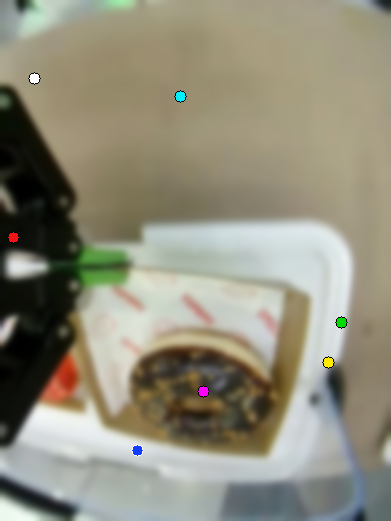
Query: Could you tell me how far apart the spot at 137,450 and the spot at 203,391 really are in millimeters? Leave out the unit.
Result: 247
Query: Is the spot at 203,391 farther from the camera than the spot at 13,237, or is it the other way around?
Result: spot at 203,391
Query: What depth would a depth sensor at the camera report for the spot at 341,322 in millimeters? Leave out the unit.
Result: 233
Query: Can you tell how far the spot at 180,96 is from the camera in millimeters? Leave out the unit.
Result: 244
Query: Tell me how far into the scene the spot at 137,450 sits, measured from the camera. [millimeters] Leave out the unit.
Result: 321
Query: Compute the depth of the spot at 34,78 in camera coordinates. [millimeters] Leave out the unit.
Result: 259
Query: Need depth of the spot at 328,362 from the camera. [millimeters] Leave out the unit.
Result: 241
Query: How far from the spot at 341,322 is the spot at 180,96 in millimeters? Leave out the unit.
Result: 252
